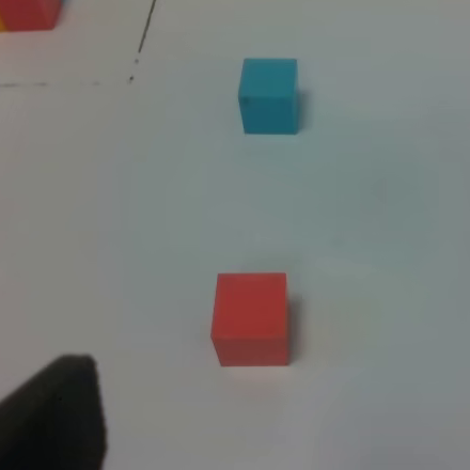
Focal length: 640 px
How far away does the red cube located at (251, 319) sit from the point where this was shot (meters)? 0.344 meters.
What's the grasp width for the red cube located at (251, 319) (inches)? 1.6 inches.
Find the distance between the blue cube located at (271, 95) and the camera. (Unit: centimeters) 45.2 centimeters.
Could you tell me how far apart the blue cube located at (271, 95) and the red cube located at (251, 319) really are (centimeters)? 17.7 centimeters.
